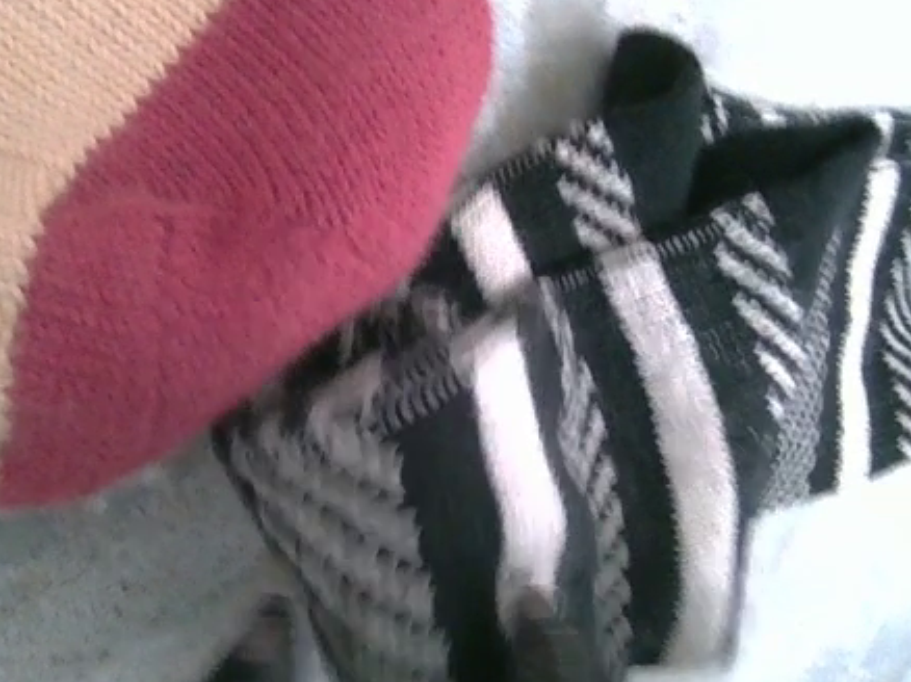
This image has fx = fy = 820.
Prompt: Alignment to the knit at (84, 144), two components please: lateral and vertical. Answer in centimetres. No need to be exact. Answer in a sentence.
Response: Lining the jaws up with the knit at (84, 144) requires a translation of 3 cm to the left and 6 cm up.

